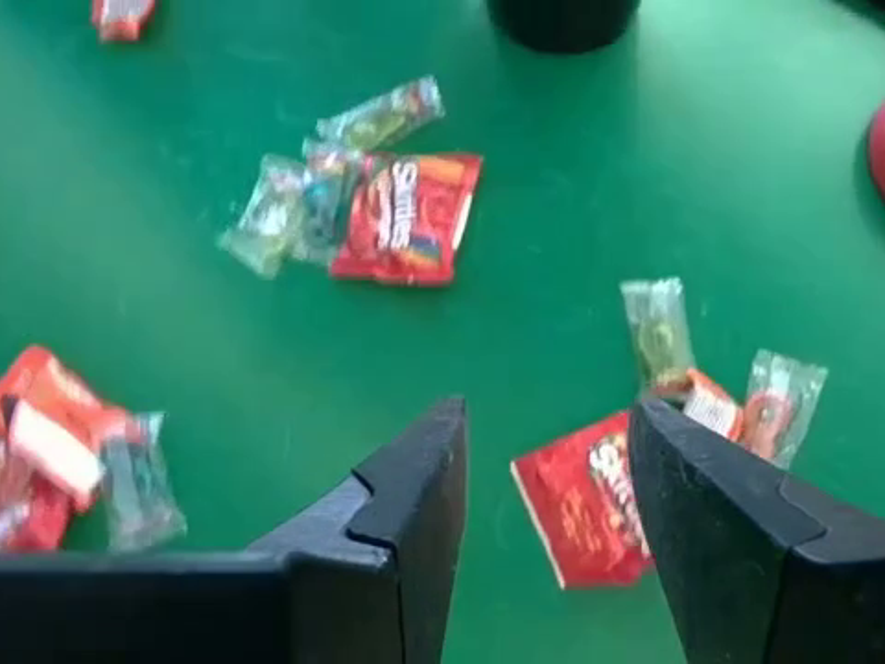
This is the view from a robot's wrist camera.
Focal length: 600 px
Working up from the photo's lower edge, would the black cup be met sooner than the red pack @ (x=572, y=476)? No
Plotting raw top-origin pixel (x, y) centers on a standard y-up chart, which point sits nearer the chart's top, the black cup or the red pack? The red pack
